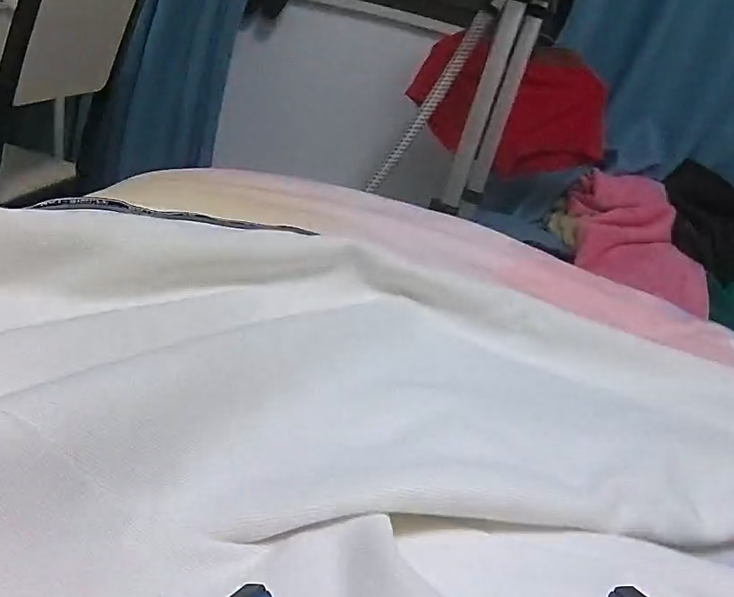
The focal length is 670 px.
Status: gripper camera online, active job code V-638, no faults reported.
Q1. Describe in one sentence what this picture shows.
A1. A large piece of white fabric fills the foreground over a pale pink and yellow surface, with blue curtains, metal poles and a pile of colourful clothes or cloths behind it.

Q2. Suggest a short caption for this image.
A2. White fabric spread out up close

Q3. Tell me how far it is between the tripod at (x=508, y=40) and the chair at (x=71, y=40). Give it in meters. No need to be exact. Format: JSON
A3. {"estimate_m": 0.9}

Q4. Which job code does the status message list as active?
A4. The active job code is V-638.

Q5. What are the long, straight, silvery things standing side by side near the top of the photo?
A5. They are metal poles that look like the legs of a tripod or stand.

